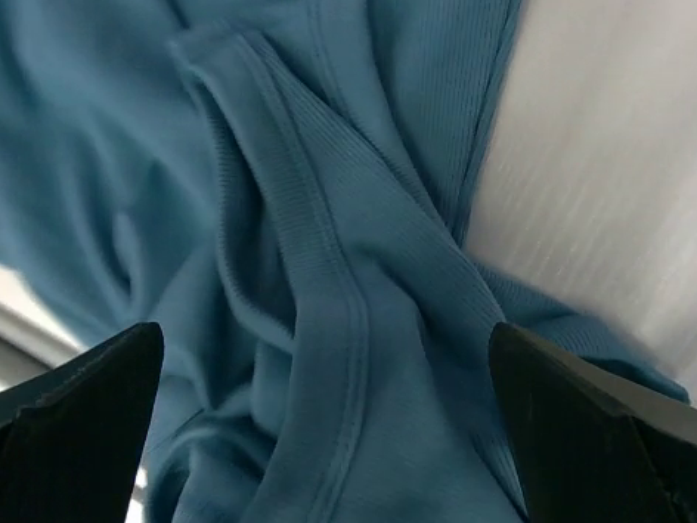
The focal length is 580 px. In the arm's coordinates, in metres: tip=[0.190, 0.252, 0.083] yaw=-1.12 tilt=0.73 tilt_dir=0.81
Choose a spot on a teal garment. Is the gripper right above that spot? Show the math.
Teal garment: pixel (204, 115)
Spot straight below the gripper: (352, 309)
Offset right in the picture ≈ -0.051 m
Offset up in the picture ≈ 0.058 m
Picture right, in the arm's axes = (cos(yaw), sin(yaw)) = (cos(-1.12), sin(-1.12)) = (0.436, -0.900)
Picture up, in the arm's axes = (-sin(yaw), cos(yaw)) = (0.900, 0.436)
Move = offset right × picture right + offset up × picture up = -0.051 × (0.436, -0.900) + 0.058 × (0.900, 0.436) = (0.030, 0.071) m
New position = tip + move = (0.190, 0.252) + (0.030, 0.071) = (0.220, 0.323) m
Distance to move = √(0.030² + 0.071²) = 0.077 m
Lined up (within 0.02 m)? 0.077 ≥ 0.02, so no
